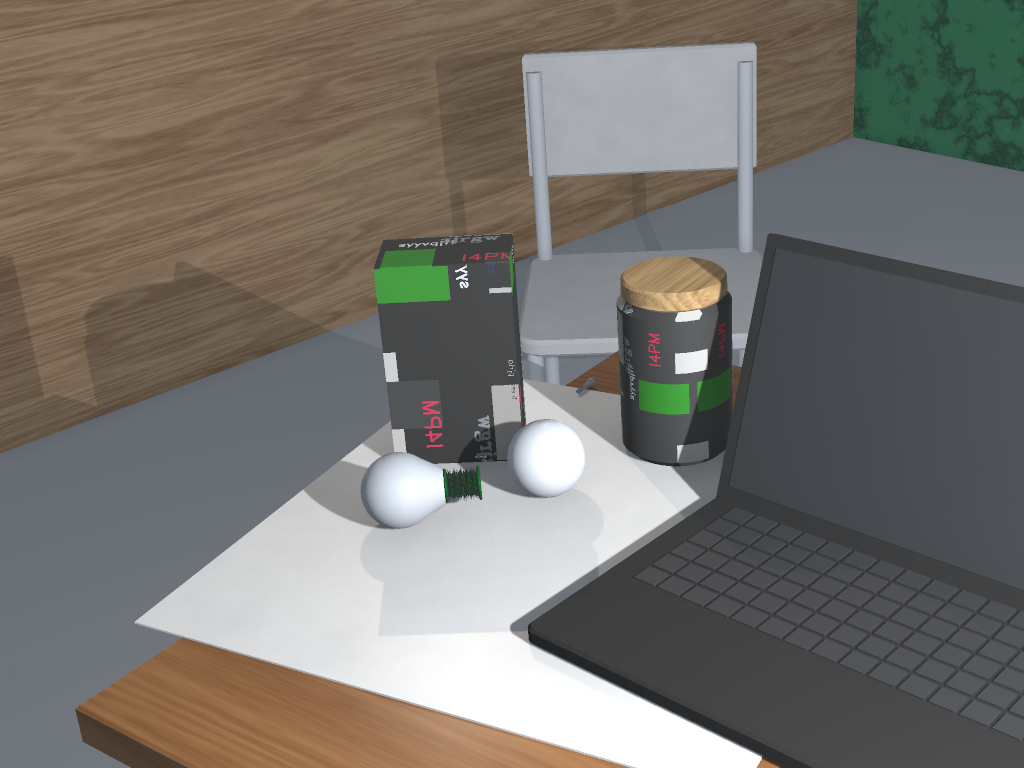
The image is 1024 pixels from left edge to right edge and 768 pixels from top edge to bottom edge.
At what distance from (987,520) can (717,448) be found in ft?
0.800

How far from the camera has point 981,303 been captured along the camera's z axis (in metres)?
0.919

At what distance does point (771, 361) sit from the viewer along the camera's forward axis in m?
1.020

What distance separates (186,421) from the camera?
338.6 cm

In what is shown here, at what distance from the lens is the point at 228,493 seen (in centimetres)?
306.5

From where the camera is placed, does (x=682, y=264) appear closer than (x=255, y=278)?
Yes

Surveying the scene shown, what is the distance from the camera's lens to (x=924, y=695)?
0.835 m

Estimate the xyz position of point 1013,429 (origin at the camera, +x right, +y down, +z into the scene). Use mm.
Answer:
(304, 28, 908)

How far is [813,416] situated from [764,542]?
90 millimetres

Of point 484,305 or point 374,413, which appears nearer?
point 484,305

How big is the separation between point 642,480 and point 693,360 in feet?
0.322

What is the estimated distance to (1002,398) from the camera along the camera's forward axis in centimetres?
91.2

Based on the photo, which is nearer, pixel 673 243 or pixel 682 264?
pixel 682 264

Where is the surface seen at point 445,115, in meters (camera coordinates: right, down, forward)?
(-0.171, -0.692, 3.858)

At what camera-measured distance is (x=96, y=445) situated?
3.307 meters

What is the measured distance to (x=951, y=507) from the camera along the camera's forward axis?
0.936 m

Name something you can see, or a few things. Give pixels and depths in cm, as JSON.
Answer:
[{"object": "ball", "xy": [546, 458], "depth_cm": 105.7}, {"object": "bulb", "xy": [412, 489], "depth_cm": 103.6}]

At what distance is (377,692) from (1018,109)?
4100 mm
